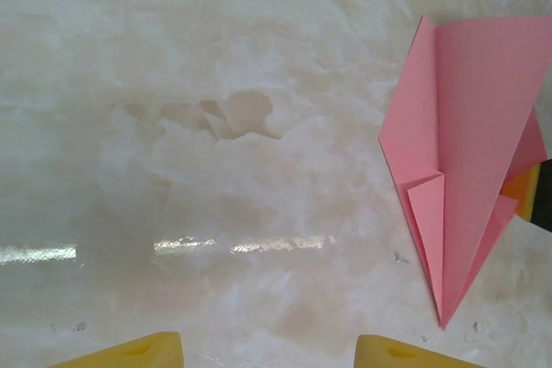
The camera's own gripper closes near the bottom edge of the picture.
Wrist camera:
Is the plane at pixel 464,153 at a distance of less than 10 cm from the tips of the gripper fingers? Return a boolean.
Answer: False
